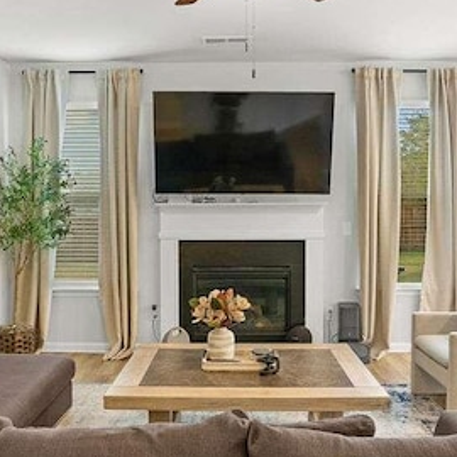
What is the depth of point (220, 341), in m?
3.836
